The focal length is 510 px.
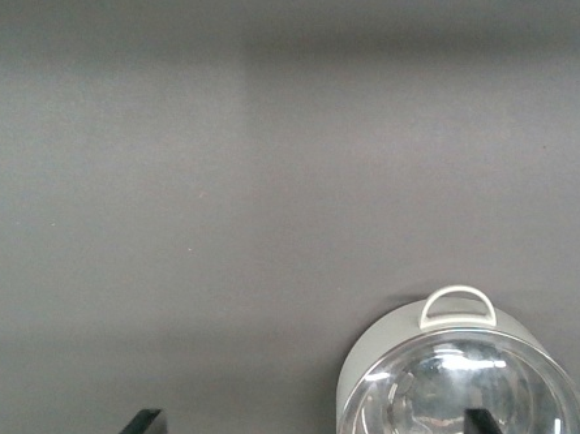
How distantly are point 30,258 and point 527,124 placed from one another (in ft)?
1.967

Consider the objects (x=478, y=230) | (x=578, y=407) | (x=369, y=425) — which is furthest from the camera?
(x=478, y=230)

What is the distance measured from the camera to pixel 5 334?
25.10 inches

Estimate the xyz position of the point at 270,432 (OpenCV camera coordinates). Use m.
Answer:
(-0.024, 0.263, 0.606)

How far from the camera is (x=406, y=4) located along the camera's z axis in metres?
0.559

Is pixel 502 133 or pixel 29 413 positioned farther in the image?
pixel 29 413

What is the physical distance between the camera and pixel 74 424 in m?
0.635

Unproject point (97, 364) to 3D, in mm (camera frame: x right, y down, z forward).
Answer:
(-234, 180, 626)

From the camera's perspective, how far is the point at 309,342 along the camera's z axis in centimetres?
59.4

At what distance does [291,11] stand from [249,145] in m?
0.154

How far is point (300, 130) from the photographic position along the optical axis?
0.580 metres

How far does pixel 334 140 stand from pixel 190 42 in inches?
7.62

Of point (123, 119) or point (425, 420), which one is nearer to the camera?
point (425, 420)

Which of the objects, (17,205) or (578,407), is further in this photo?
(17,205)

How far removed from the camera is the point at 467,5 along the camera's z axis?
55.1 centimetres

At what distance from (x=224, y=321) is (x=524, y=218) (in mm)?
370

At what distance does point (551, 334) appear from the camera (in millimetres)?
559

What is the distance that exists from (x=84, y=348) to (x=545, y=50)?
0.639 meters

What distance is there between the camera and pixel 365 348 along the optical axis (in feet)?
1.701

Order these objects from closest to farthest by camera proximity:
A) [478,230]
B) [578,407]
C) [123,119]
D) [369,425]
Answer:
[578,407] → [369,425] → [478,230] → [123,119]

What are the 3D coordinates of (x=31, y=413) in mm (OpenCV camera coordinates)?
(-319, 245, 640)

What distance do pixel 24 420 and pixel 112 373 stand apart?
132mm

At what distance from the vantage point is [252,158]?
0.588 metres
